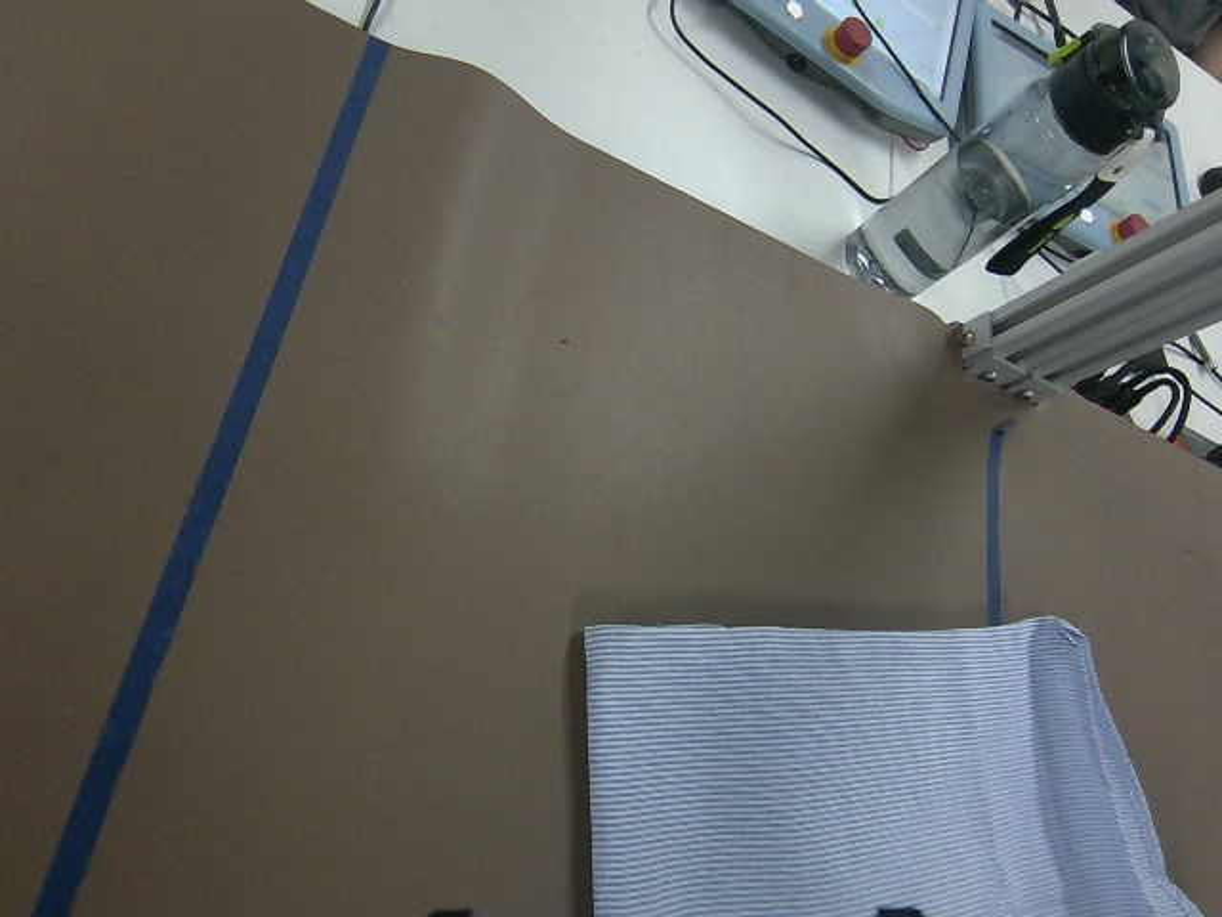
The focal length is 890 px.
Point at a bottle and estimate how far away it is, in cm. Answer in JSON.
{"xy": [1110, 86], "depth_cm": 50.6}
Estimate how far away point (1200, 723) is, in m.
0.55
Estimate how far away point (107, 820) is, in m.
0.28
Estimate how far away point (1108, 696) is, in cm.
51.5
